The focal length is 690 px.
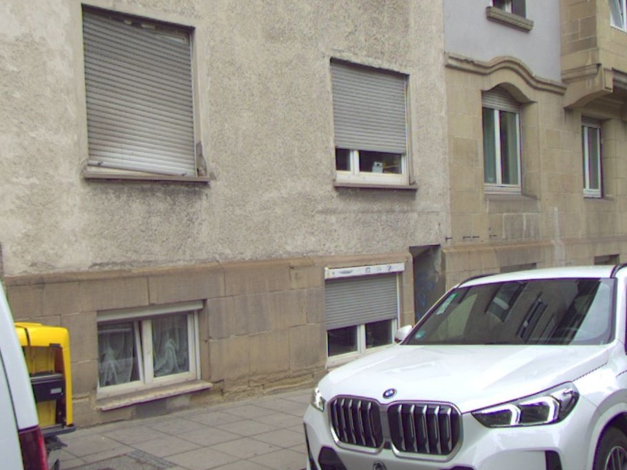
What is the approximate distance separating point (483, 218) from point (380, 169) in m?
2.78

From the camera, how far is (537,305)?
615 centimetres

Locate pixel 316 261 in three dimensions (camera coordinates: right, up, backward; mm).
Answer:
(21, -330, -9053)

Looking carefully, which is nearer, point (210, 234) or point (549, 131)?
point (210, 234)

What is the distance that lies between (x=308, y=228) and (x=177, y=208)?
216cm

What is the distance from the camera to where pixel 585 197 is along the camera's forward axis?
51.2 feet

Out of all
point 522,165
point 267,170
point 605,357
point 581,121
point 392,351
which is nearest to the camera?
point 605,357

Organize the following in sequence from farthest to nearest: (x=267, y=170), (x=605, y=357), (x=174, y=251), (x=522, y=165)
(x=522, y=165), (x=267, y=170), (x=174, y=251), (x=605, y=357)

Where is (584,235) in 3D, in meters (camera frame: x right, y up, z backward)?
(5.58, -0.03, -15.54)

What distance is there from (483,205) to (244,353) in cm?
605

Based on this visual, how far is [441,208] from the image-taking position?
451 inches

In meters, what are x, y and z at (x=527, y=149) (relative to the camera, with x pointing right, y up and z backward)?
(4.06, 1.58, -14.25)

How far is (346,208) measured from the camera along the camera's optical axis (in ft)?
31.8

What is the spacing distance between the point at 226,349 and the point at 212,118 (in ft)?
8.48

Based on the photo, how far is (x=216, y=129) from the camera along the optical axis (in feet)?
26.1

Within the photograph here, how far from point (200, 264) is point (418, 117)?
4.89 m

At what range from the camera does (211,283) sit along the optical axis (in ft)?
25.3

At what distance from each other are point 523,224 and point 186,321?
7869 mm

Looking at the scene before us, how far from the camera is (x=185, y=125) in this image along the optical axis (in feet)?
25.4

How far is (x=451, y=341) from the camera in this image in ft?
16.8

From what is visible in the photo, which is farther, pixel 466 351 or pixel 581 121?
pixel 581 121

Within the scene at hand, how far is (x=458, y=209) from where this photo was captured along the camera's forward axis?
38.8 ft

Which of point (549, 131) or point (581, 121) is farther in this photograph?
point (581, 121)
